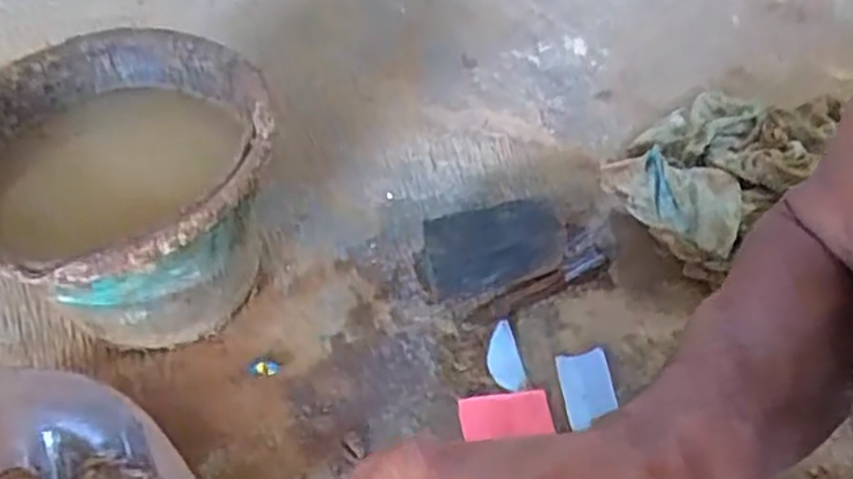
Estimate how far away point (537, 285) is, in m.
0.685
